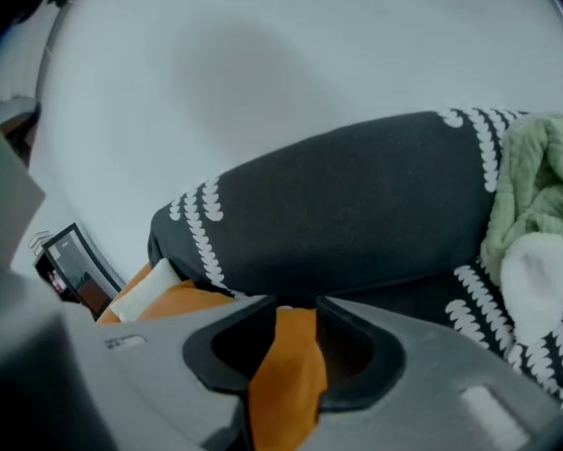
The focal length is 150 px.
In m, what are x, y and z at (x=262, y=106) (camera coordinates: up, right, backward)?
(0.213, -0.038, -0.232)

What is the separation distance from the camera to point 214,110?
0.254 meters

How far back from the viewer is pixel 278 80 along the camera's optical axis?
0.206m

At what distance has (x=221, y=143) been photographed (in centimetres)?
27.8

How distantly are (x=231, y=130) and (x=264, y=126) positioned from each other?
0.071 m

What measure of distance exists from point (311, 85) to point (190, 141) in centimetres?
27.7

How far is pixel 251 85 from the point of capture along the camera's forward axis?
8.66 inches

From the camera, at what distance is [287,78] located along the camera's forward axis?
0.663 ft

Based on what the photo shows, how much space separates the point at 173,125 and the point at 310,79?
32.0 centimetres

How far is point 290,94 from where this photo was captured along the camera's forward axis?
8.21 inches

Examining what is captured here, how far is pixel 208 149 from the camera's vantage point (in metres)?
0.289

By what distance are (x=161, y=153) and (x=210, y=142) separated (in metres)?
0.169

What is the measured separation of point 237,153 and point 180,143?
0.546 ft

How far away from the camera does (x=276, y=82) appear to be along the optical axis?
8.22 inches

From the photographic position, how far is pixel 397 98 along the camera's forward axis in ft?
0.539

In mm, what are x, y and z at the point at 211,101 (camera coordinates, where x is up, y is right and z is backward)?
(251, -149, -247)

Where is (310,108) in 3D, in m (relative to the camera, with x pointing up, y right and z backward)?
(0.197, 0.045, -0.214)

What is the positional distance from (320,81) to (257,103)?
11.7 centimetres
